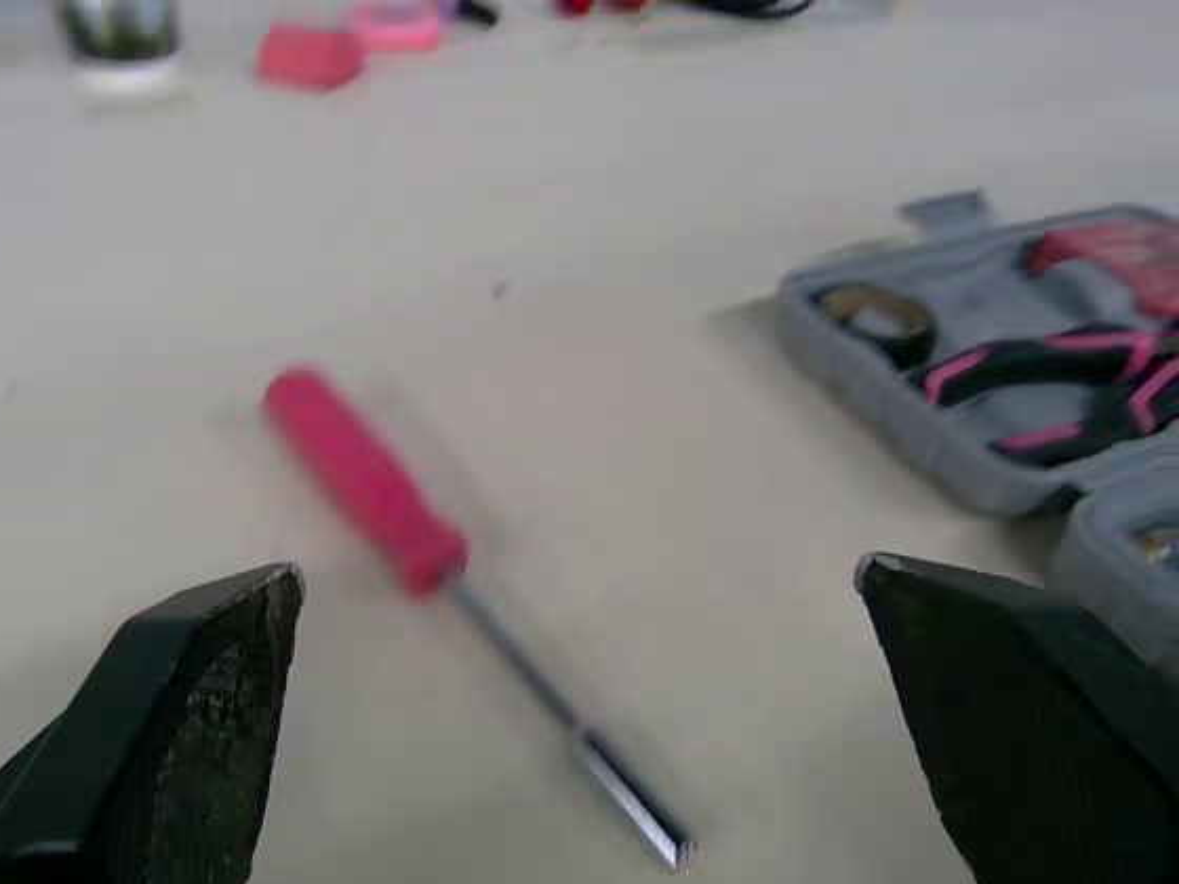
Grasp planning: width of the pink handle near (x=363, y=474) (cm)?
1.9 cm.
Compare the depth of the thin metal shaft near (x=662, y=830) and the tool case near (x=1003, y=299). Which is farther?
The tool case.
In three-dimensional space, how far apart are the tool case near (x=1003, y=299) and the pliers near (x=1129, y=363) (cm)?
4.7 cm.
